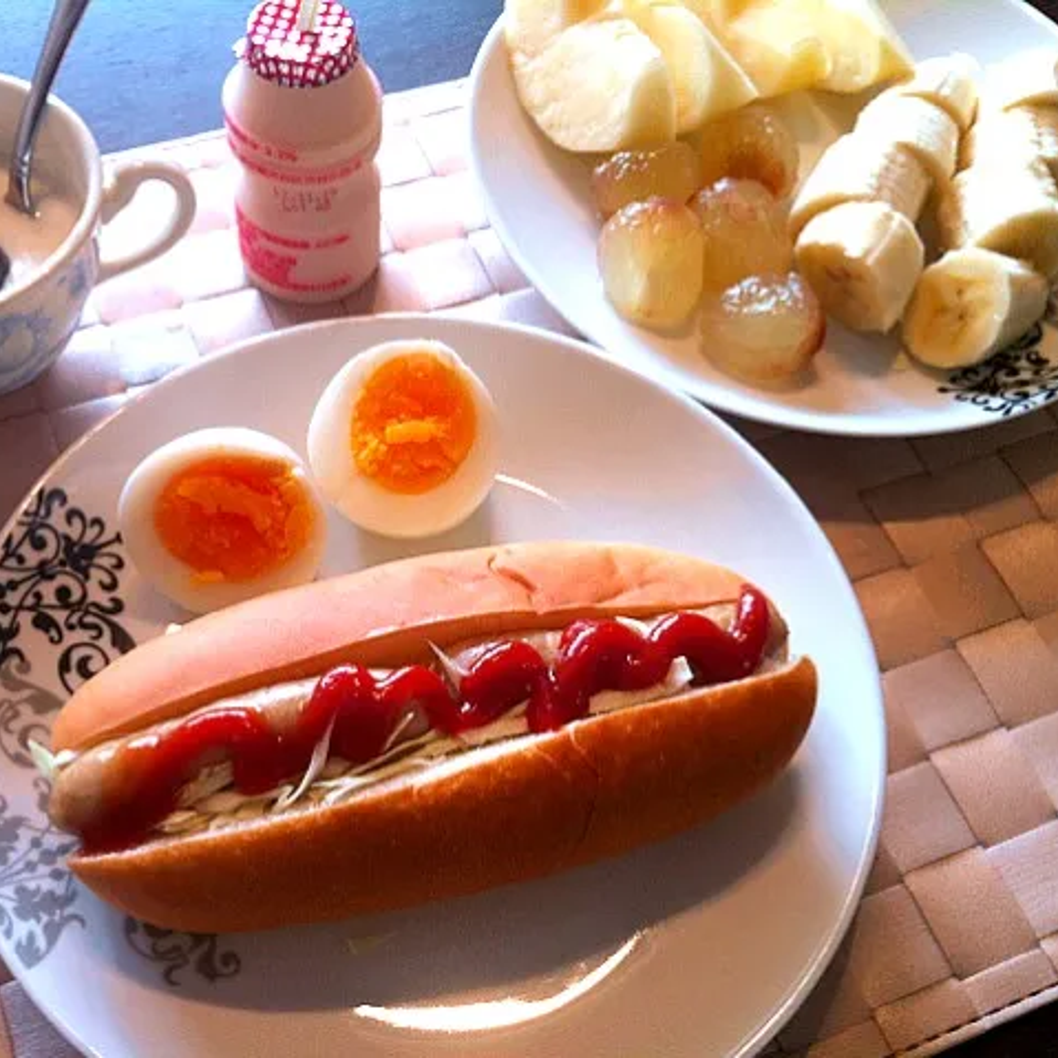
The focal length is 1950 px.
Judging by eye, the soft boiled egg seen at (x=221, y=517) is 43.1 cm from the camera.
The ketchup on hot dog sits 40.0 cm from the camera.
Relative to the camera, the hot dog bun seen at (x=471, y=787) sits at a depth of 39.4 cm.
Relative to the camera, the spot at (x=310, y=73) sits at a depth of 44.8 cm.
The spot at (x=323, y=871) sits 39.0 cm from the camera.
The distance between the camera and the spot at (x=937, y=151) comes out to 50.5 cm.
The distance between the camera and the spot at (x=939, y=758) comes out to 44.2 cm.
